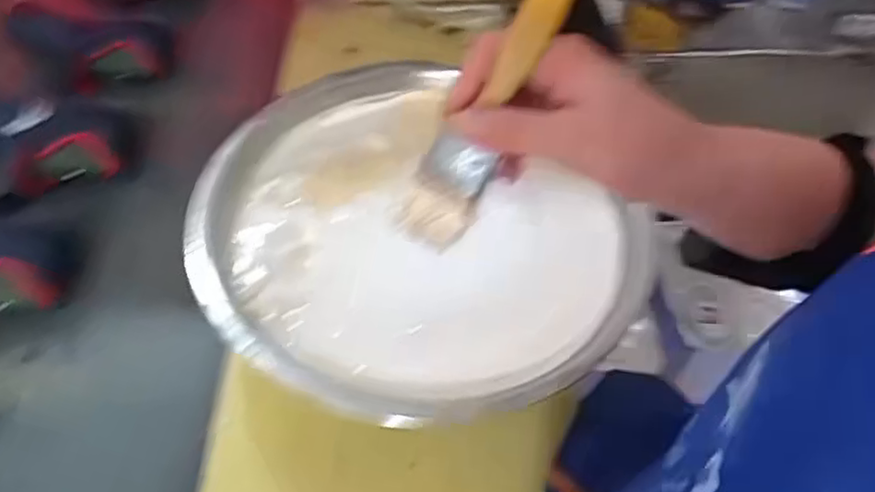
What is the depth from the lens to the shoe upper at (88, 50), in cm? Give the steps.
Edges: (6, 31), (173, 57)
True span across the line of sight: about 21.4 cm
Span in the image = sqrt((173 - 6)^2 + (57 - 31)^2) = 169 px
Focal length: about 670 px
Depth = focal length * true span / span in the image = 670 * 21.4 / 169 = 84.8 cm
